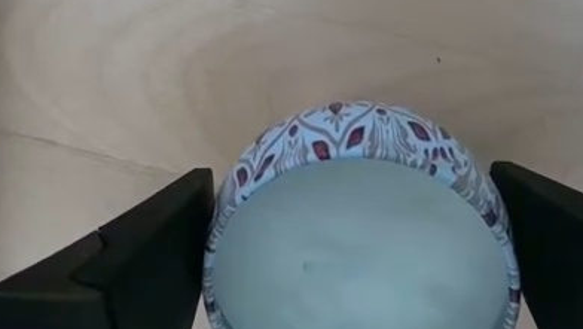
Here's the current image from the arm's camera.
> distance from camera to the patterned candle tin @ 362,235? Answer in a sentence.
In this image, the depth of the patterned candle tin @ 362,235 is roughly 3.6 in.
